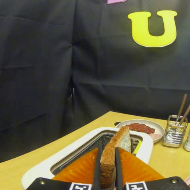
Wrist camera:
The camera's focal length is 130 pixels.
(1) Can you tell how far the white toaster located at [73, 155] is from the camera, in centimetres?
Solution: ~16.6 centimetres
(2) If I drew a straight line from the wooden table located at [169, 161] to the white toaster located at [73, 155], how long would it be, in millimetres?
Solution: ~316 millimetres
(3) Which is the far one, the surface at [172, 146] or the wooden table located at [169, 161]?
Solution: the surface at [172, 146]
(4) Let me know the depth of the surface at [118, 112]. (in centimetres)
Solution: ~84.1 centimetres
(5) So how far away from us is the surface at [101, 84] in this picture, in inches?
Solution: ~35.0 inches
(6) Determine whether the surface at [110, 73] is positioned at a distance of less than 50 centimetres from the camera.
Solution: no
